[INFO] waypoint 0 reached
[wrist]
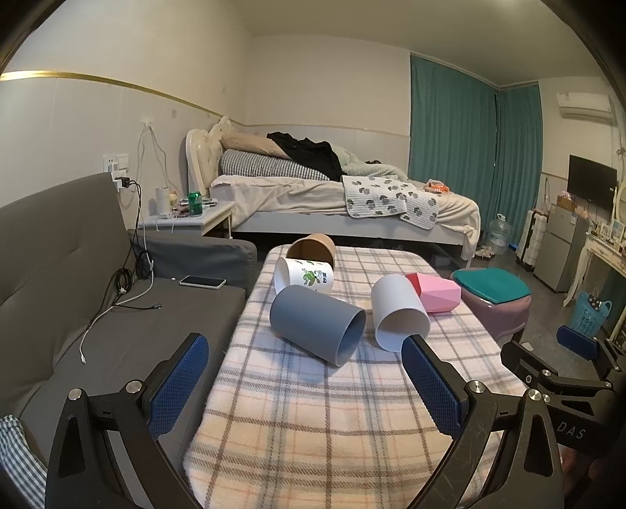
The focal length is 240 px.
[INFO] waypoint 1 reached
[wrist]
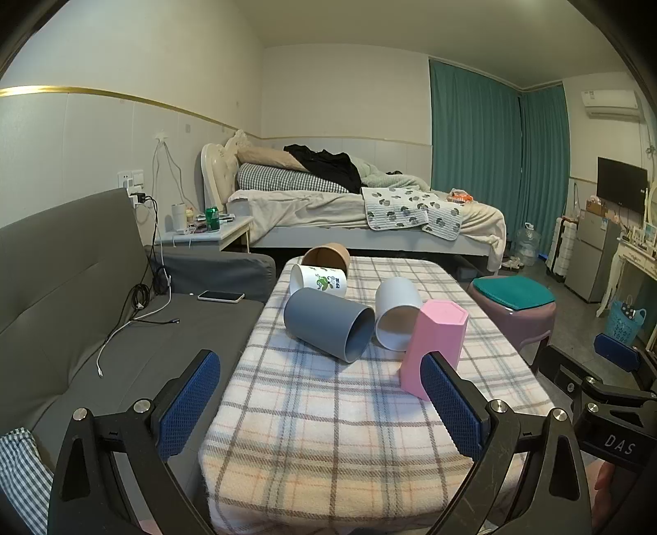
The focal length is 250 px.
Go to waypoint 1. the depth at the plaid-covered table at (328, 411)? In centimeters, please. 23.0 centimetres
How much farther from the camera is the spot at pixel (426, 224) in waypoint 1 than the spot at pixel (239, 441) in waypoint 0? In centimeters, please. 129.3 centimetres
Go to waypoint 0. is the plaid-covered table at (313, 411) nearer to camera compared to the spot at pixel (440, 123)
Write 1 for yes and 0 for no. 1
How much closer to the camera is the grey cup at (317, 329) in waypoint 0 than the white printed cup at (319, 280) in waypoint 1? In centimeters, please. 15.3 centimetres
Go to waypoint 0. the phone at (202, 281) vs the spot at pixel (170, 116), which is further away The spot at pixel (170, 116)
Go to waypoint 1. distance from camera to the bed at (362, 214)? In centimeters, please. 154.0 centimetres
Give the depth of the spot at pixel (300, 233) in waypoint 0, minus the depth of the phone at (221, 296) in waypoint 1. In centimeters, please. 69.1 centimetres
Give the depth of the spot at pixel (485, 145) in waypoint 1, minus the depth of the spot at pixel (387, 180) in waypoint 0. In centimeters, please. 91.9 centimetres
